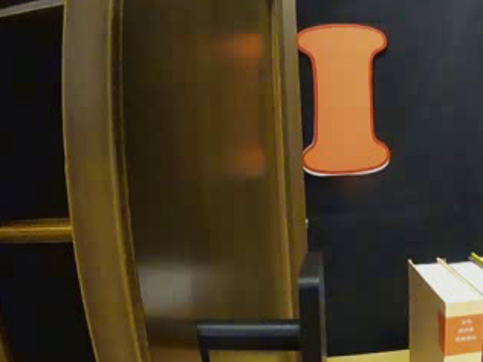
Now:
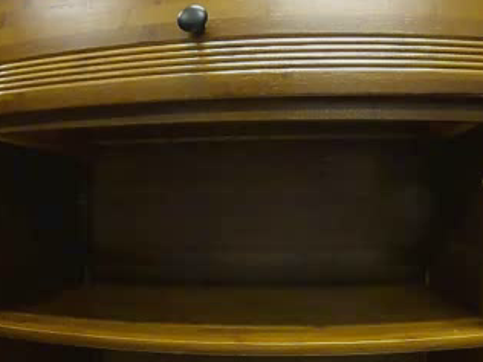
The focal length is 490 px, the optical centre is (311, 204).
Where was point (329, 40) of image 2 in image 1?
out of view
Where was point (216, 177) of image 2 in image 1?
hidden
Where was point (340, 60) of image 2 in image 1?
out of view
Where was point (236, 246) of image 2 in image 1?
hidden
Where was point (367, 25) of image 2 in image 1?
out of view
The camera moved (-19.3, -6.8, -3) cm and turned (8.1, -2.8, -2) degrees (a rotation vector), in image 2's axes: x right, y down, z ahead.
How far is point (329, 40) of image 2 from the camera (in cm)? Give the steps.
In image 1: out of view, so can't triangulate
Depth by eye ≈ 42.1 cm
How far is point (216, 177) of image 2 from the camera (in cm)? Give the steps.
In image 1: hidden, so can't triangulate
Depth by eye ≈ 83.8 cm
